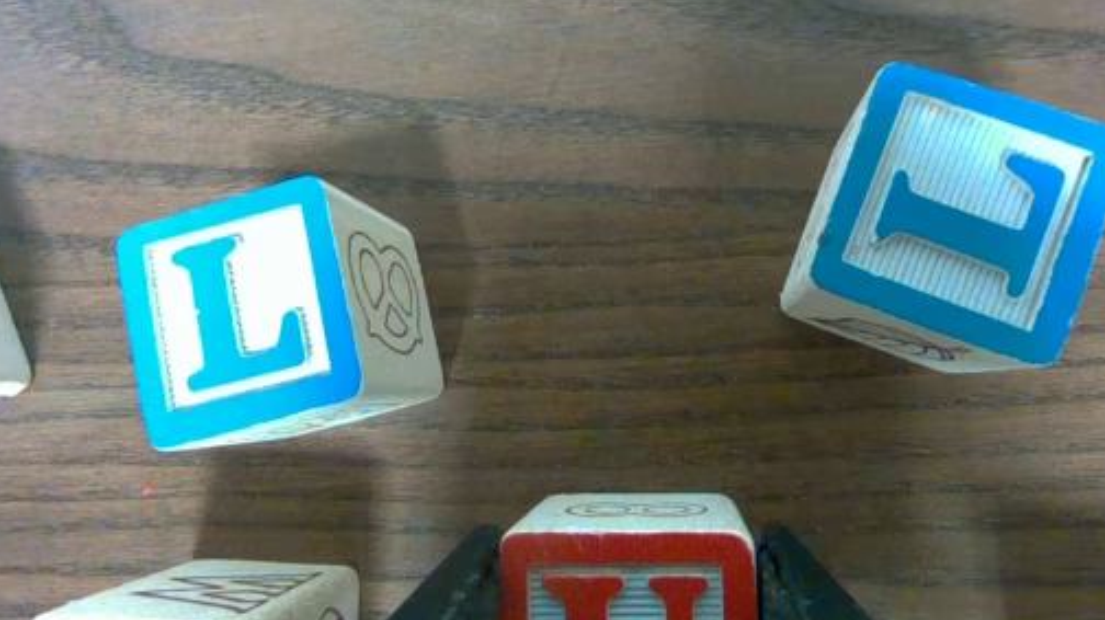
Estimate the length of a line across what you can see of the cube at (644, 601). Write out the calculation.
Physical size: about 2.8 cm
Opposite edges: (503, 601), (755, 601)
Size in the image = 755 - 503 = 252 px
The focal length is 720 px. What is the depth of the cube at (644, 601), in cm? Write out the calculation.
Depth = focal length * physical size / size in the image = 720 * 2.8 / 252 = 8.0 cm
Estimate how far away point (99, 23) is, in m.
0.132
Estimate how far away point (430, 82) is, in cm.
12.4
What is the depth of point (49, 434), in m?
0.124
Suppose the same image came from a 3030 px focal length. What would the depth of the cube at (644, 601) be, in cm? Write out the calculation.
Depth = focal length * physical size / size in the image = 3030 * 2.8 / 252 = 33.7 cm
